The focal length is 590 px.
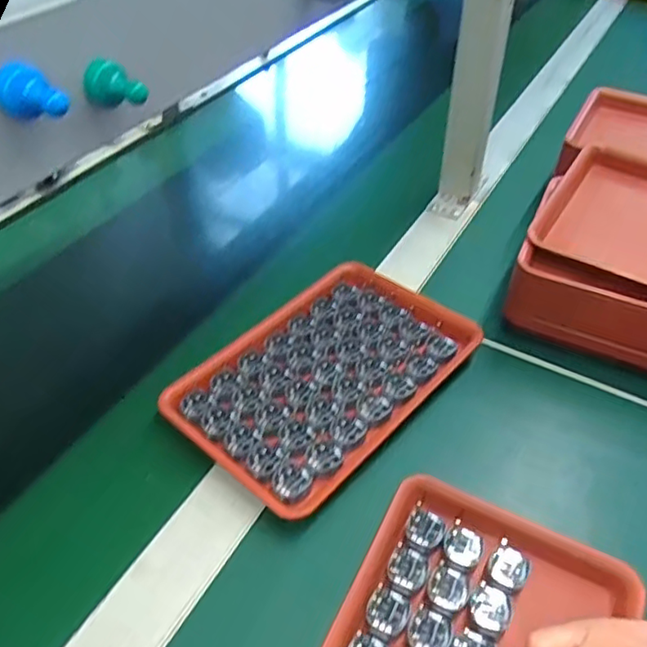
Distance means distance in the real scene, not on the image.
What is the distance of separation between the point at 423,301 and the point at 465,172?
0.651ft

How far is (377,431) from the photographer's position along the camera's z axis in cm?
45.0

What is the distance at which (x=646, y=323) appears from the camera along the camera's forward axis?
46.2cm

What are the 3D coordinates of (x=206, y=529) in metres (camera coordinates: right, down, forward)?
(-0.080, 0.141, 0.406)

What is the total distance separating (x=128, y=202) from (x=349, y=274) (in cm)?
45.7

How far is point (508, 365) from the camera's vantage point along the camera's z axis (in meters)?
0.51

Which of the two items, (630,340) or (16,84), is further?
(630,340)

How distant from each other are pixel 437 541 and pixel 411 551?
0.063 feet

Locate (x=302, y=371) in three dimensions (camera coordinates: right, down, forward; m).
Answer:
(-0.017, 0.040, 0.492)

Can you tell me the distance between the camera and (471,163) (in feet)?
2.10

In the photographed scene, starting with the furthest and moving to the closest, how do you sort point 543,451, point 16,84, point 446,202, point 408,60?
1. point 408,60
2. point 446,202
3. point 543,451
4. point 16,84

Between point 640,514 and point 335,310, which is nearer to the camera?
point 640,514

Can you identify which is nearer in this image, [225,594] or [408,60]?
[225,594]

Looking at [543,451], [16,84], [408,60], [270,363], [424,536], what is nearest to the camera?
[16,84]

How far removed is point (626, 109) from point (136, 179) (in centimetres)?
64.8

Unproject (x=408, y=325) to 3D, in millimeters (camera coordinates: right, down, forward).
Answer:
(76, 2, 527)

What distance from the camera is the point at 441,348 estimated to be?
1.655ft

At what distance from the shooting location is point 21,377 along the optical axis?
946mm

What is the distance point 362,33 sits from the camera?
144.8cm

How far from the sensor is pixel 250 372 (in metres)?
0.49

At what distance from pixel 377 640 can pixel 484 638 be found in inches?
2.48

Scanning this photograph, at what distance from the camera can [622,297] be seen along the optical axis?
458mm

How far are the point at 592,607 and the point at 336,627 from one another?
0.535ft
